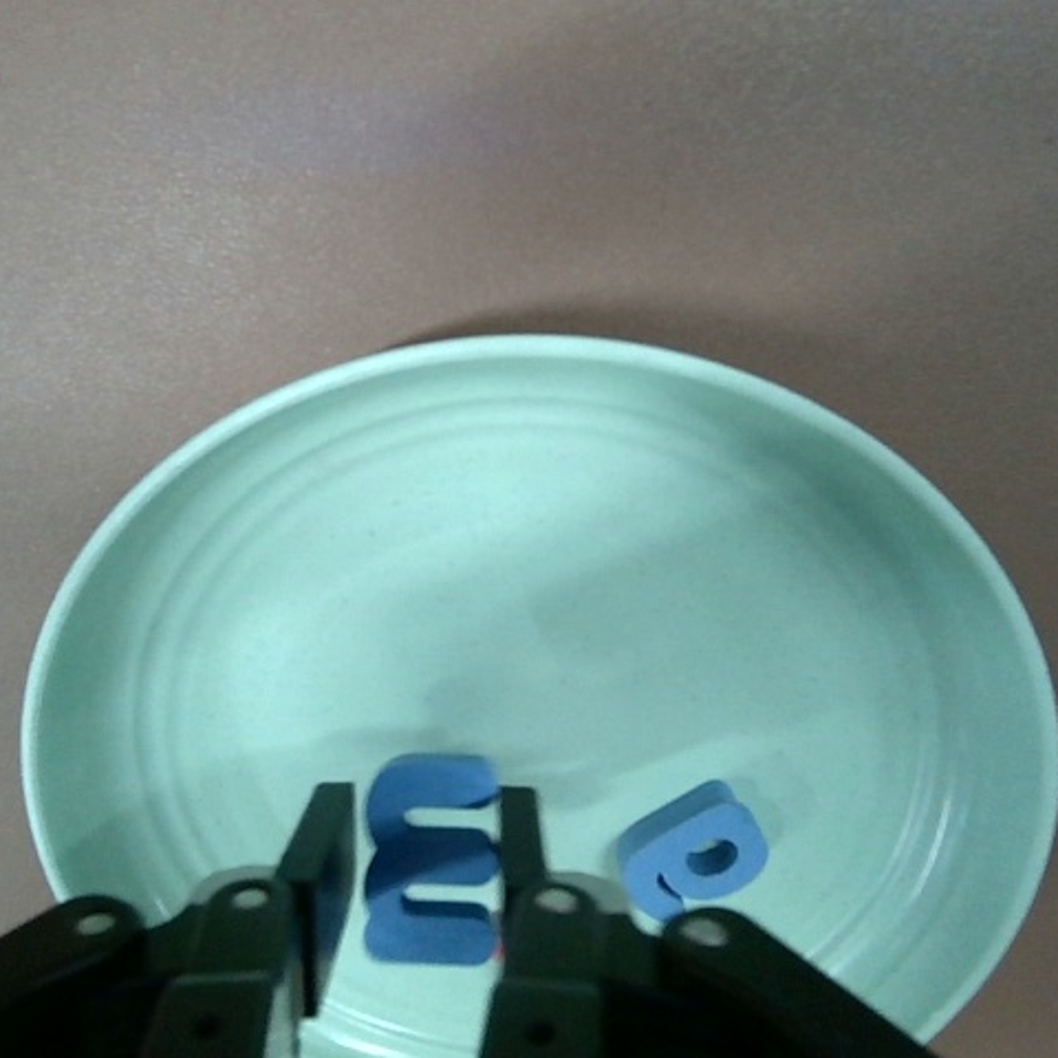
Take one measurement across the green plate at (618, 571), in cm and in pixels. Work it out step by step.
Real size ≈ 17.8 cm
Edge pixels: (66, 580), (1057, 734)
Size in pixels = sqrt((1057 - 66)^2 + (734 - 580)^2) = 1003 px
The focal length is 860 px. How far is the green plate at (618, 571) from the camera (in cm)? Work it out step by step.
Depth = focal length * real size / size in pixels = 860 * 17.8 / 1003 = 15.3 cm
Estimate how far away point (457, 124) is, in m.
0.146
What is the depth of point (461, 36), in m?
0.141
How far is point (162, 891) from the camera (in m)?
0.196
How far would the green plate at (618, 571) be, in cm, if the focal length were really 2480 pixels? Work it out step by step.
Depth = focal length * real size / size in pixels = 2480 * 17.8 / 1003 = 44.0 cm
